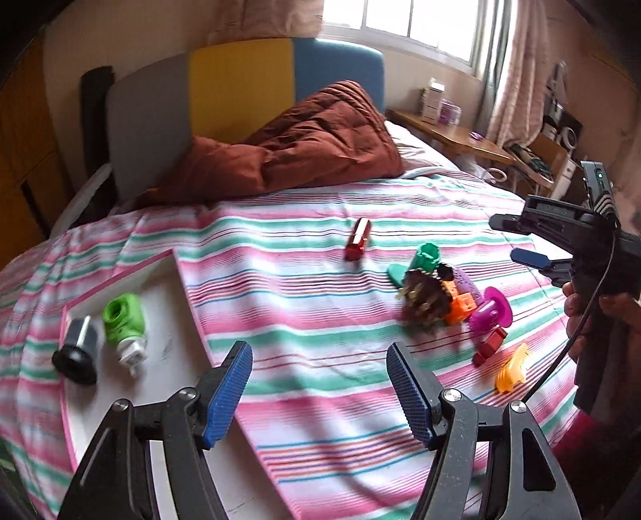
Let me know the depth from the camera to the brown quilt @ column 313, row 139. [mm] 401
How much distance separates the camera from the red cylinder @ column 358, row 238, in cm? 30.2
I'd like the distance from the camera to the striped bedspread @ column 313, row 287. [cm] 27.3
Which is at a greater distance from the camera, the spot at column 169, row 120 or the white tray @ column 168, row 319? spot at column 169, row 120
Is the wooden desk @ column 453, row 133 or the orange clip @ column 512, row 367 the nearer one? orange clip
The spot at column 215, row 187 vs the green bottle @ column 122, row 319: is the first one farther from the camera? yes
